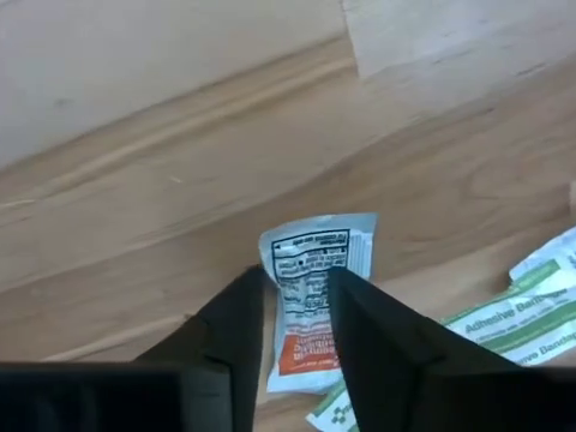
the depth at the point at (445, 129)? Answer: The point at (445, 129) sits about 85 millimeters away.
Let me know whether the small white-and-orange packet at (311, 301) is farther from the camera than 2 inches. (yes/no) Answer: yes
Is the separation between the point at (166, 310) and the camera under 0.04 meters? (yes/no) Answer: no
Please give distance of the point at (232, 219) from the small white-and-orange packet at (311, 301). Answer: It comes to 31 millimeters.
